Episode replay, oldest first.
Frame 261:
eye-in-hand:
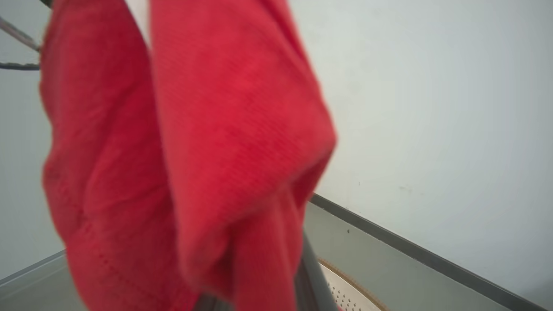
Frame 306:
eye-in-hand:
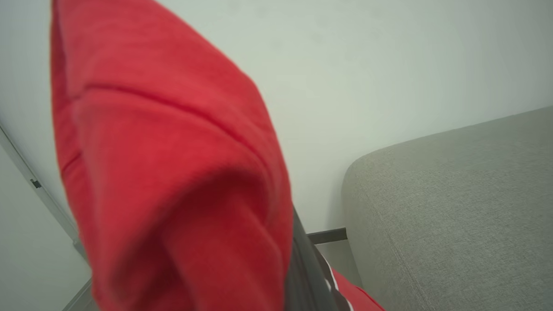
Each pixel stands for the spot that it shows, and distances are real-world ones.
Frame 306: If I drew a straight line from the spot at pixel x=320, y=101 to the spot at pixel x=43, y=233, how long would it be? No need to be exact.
101cm
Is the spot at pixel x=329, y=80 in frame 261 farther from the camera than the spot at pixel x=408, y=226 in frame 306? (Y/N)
Y
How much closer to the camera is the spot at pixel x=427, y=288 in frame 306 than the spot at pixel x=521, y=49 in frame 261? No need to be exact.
14cm
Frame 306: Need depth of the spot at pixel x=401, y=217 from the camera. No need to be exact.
32cm
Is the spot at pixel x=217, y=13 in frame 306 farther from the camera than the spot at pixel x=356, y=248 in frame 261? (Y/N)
N
